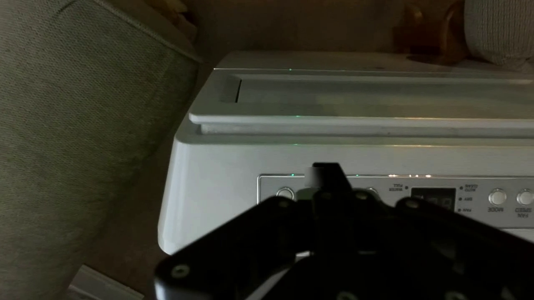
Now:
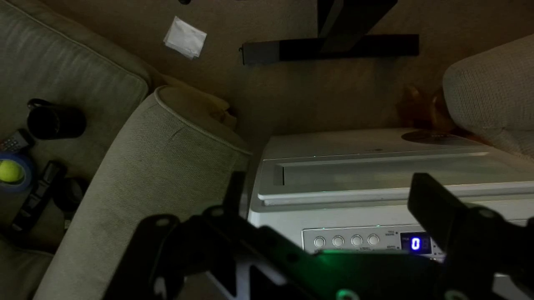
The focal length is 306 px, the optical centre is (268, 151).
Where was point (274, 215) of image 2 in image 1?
[215, 149]
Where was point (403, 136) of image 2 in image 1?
[408, 57]
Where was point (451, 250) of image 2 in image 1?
on the gripper
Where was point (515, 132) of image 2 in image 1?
out of view
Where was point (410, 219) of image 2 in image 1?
[429, 168]
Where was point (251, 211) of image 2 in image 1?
[176, 140]
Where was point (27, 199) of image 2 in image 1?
out of view
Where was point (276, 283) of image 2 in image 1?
on the gripper
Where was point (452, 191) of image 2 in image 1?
[501, 128]
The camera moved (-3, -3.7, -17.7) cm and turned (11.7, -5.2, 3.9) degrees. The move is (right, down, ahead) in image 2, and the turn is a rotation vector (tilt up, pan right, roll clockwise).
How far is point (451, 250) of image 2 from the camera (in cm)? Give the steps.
Match in image 1: it moves with the camera, so can't triangulate
Depth by eye ≈ 8.9 cm
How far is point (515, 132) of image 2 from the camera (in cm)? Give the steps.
Match in image 1: out of view, so can't triangulate
Depth by eye ≈ 72.8 cm
